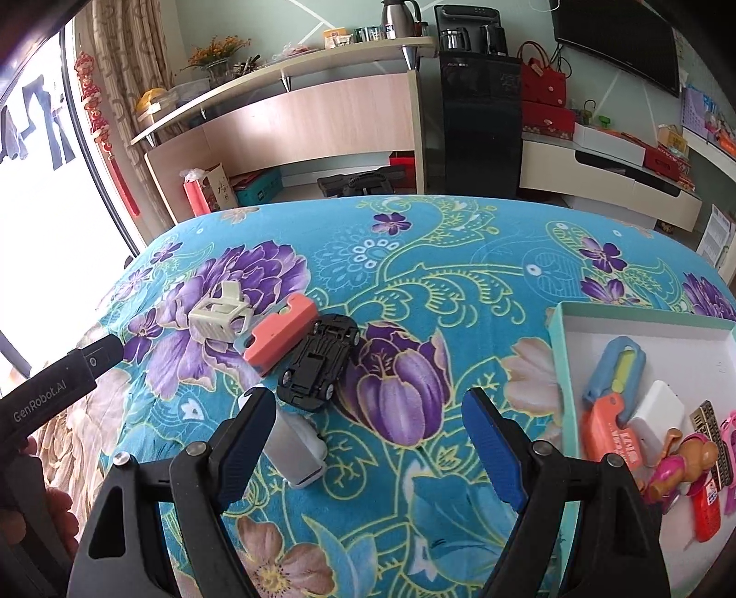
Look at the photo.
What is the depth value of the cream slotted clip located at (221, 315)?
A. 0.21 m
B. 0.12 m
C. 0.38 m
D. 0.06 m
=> A
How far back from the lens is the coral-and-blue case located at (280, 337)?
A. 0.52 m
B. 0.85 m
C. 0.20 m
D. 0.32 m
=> C
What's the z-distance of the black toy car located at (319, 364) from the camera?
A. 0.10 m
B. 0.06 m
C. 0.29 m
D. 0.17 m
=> D
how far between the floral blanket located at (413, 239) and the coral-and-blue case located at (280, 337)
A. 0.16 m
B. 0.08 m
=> A
